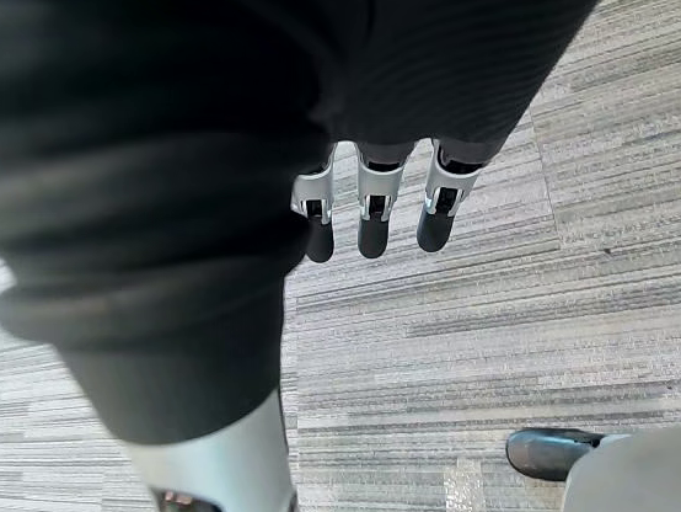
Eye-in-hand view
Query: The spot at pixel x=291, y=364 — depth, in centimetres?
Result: Around 69.2 centimetres
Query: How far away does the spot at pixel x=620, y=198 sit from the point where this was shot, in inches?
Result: Around 23.3 inches
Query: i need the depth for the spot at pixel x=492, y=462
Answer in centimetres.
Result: Around 52.8 centimetres
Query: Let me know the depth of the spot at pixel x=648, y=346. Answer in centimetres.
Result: Around 50.7 centimetres
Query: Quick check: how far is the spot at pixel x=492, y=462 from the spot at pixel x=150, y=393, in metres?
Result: Around 0.609 metres
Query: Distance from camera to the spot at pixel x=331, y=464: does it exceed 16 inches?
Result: Yes
